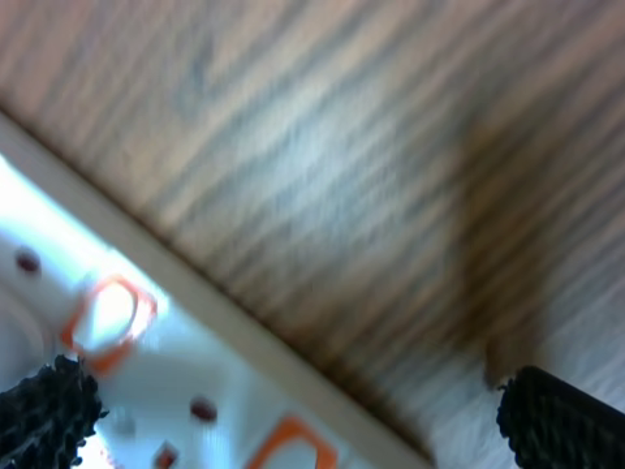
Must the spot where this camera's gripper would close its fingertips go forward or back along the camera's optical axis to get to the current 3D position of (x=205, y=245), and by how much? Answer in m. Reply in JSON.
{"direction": "forward", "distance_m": 0.021}

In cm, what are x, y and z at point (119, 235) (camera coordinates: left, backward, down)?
(5.0, -10.8, 0.0)

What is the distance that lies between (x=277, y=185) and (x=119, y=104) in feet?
0.163

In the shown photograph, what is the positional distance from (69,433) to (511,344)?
100mm

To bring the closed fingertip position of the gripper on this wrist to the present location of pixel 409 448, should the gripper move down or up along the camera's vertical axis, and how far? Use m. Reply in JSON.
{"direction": "down", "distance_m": 0.022}

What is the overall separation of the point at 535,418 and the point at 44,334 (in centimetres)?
10.7

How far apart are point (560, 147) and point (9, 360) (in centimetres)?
12.2

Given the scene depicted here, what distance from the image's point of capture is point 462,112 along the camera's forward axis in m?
0.097

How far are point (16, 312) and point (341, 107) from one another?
0.085 m

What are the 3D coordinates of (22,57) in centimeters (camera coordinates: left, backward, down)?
(8.2, -11.7, -5.0)

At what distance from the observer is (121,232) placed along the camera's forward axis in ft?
0.358

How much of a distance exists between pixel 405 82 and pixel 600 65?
0.041 m

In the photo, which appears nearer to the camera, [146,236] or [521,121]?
[521,121]

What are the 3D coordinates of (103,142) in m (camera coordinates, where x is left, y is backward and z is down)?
(0.058, -0.117, -0.026)

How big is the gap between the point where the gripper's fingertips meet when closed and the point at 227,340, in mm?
22

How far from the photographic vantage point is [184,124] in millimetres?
111

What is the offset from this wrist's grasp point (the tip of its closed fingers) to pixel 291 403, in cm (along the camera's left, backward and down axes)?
(0.4, -0.1, 0.4)

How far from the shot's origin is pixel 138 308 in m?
0.098

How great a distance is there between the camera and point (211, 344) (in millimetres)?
97

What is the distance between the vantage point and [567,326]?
10.1 centimetres

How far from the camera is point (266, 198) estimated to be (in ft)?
0.361

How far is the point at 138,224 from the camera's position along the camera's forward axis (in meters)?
0.118

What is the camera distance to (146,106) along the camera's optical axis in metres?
0.112

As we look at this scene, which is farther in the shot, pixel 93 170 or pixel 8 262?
pixel 93 170
